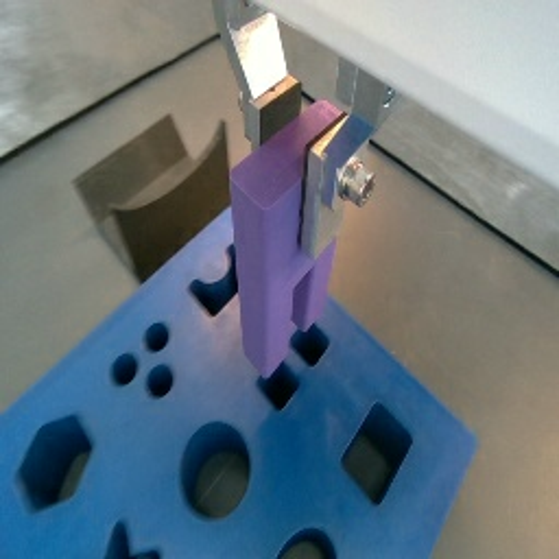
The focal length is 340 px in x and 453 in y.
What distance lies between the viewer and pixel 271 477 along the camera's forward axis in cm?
20.0

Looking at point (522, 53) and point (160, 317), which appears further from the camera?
point (160, 317)

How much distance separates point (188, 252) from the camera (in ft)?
0.91

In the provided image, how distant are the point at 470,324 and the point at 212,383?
23.3 cm

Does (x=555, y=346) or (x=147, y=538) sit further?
(x=555, y=346)

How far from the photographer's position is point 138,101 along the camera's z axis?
458 millimetres

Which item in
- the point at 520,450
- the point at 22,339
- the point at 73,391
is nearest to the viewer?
the point at 73,391

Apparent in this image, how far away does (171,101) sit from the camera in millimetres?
459

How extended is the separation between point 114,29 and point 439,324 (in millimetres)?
476

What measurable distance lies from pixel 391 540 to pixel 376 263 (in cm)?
19.6

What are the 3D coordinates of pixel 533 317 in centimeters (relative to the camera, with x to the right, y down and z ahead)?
(23.9, 2.5, 31.0)

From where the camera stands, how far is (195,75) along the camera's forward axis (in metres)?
0.49

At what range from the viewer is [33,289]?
319mm

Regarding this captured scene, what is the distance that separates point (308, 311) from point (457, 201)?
0.27 meters

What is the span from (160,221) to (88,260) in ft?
0.29

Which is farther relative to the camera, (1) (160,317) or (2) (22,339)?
(2) (22,339)

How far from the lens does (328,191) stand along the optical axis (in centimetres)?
11.9

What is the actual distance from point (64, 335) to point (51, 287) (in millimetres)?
47

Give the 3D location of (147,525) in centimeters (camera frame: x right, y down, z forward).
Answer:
(-7.0, 10.1, 18.8)

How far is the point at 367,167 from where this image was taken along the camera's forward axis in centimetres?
40.2

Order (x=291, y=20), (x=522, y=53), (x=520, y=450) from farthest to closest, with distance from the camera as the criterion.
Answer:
(x=520, y=450), (x=291, y=20), (x=522, y=53)

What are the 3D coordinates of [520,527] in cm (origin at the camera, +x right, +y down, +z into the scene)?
(17.1, 12.7, 23.4)

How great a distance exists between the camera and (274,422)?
21.5 centimetres
